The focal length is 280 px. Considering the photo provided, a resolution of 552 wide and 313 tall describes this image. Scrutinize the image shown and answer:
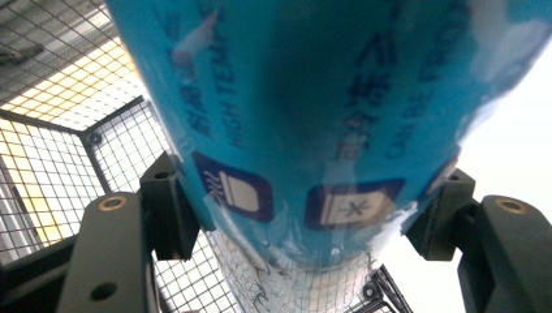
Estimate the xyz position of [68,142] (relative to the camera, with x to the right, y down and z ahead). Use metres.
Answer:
(-0.230, -0.015, 0.311)

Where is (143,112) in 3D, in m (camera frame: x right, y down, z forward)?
(-0.148, -0.049, 0.319)

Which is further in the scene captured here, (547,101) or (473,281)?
(547,101)

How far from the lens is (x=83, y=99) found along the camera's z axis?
31.1cm

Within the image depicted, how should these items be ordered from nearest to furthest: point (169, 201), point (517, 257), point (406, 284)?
point (517, 257) → point (169, 201) → point (406, 284)

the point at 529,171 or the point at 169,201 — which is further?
the point at 529,171

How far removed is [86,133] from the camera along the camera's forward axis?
0.319m

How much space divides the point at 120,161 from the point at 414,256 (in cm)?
33.2

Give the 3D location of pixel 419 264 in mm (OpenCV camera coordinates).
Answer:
(149, 111, 287)

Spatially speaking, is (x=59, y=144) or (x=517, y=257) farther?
(x=59, y=144)

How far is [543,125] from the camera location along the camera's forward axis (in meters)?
0.295

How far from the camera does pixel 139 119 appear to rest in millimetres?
319

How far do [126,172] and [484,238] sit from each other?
0.326m

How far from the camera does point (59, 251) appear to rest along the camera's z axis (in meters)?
0.066

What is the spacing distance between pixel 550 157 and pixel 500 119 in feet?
0.196

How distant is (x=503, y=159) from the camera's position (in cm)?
29.2

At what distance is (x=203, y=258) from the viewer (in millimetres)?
291

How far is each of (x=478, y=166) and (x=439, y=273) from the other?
0.118 meters

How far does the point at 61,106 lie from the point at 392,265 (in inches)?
15.45

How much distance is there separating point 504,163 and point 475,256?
0.293 metres

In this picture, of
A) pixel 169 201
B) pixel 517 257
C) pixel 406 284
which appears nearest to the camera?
pixel 517 257

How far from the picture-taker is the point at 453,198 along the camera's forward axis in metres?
0.076

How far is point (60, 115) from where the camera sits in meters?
0.308
